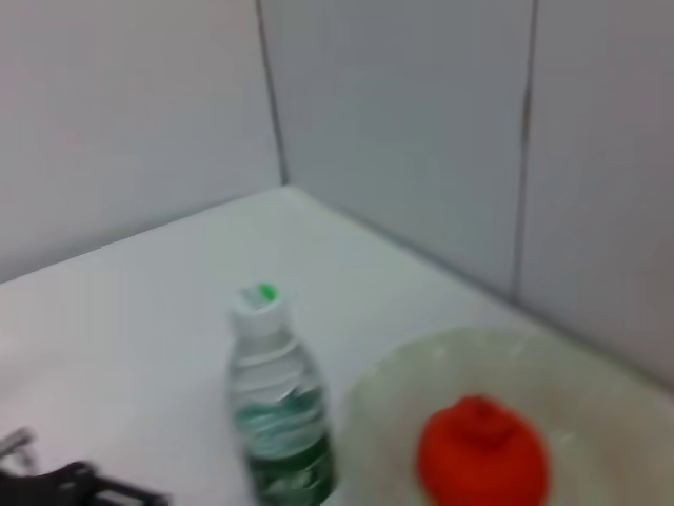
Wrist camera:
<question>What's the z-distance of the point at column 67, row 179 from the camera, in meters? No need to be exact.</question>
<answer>It's 0.76 m away.</answer>
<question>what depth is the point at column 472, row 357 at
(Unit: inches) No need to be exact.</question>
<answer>Roughly 20 in from the viewpoint.</answer>
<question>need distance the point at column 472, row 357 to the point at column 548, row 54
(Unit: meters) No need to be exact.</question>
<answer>They're about 0.24 m apart.</answer>
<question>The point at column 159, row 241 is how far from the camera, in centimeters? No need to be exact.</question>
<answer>Roughly 80 cm from the viewpoint.</answer>
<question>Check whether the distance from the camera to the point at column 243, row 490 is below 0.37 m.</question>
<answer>no</answer>
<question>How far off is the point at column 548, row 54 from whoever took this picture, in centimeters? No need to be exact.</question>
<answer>It's about 49 cm away.</answer>
